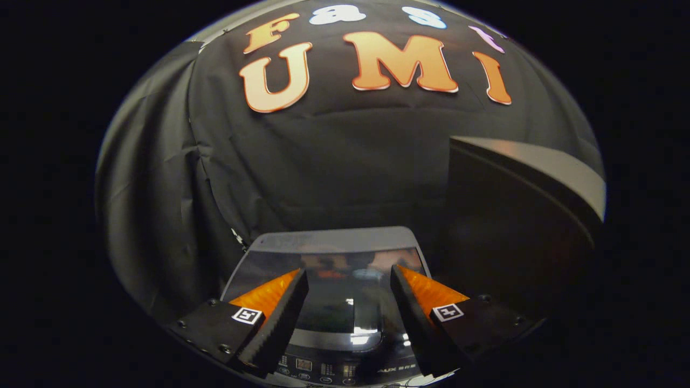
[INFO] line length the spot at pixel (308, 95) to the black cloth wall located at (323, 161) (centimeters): 28.2
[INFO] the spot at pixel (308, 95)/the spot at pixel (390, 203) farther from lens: spot at pixel (390, 203)
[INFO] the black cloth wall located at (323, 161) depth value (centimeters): 59.9
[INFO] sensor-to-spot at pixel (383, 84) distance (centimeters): 43.9
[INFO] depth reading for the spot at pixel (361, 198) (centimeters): 64.6
